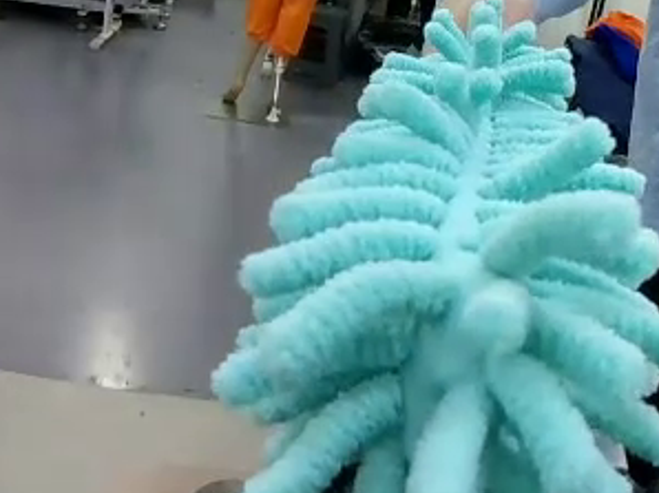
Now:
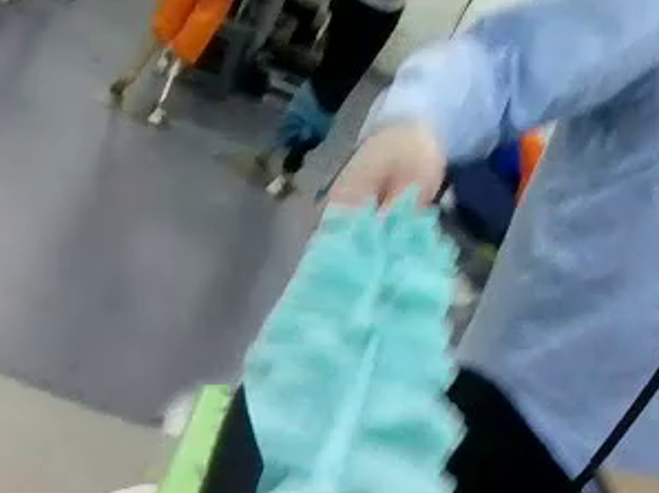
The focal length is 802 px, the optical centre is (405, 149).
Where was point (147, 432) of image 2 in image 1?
hidden
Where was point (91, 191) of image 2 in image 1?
[226, 203]
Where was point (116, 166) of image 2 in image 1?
[244, 174]
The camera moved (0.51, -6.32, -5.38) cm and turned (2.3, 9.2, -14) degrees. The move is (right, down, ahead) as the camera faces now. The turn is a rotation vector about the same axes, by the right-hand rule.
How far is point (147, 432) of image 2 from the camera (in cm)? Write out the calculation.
Match in image 1: hidden, so can't triangulate
Estimated depth ≈ 172.3 cm
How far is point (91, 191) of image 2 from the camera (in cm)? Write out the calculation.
Match in image 1: (226, 203)
Lens distortion: too large to triangulate
Estimated depth ≈ 264.8 cm
